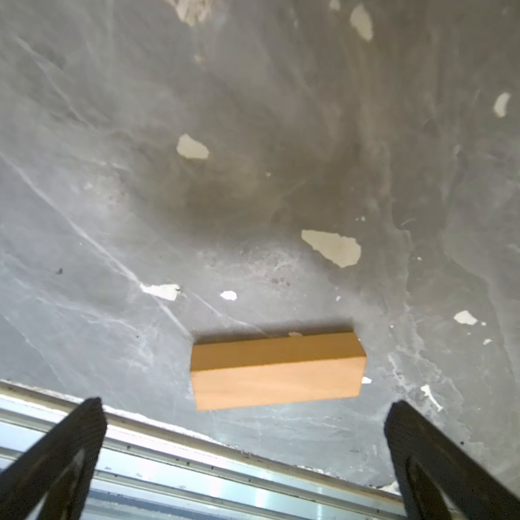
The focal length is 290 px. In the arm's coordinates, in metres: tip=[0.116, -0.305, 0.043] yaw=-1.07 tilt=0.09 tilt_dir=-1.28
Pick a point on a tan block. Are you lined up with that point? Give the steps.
Tan block: at (275, 371)
Spot straight below the gripper: (231, 327)
Error right in the picture: about 0.018 m
Error up in the picture: about -0.010 m
Picture right, in the arm's axes = (cos(yaw), sin(yaw)) = (cos(-1.07), sin(-1.07)) = (0.480, -0.877)
Picture up, in the arm's axes = (-sin(yaw), cos(yaw)) = (0.877, 0.480)
Move = error right * picture right + error up * picture up = 0.018 * (0.480, -0.877) + (-0.010) * (0.877, 0.480) = (0.000, -0.021) m
Target = tip + move = (0.116, -0.305) + (0.000, -0.021) = (0.116, -0.326) m
Length of the move = sqrt(0.000^2 + (-0.021)^2) = 0.021 m
Lined up (within 0.02 m)? 0.021 >= 0.02, so no
